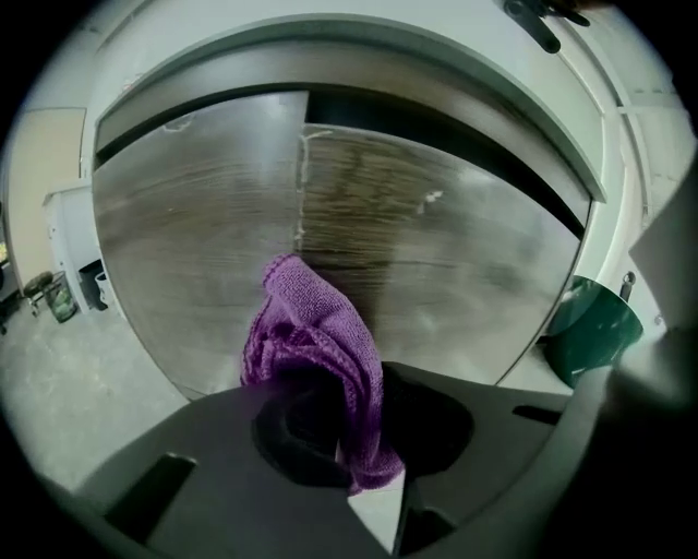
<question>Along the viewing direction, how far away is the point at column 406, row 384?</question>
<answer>66 mm.</answer>
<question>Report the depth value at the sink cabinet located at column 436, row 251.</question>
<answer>96 mm.</answer>
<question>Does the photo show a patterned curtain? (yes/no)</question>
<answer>No.</answer>
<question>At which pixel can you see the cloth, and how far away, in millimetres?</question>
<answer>column 316, row 348, 75 mm</answer>
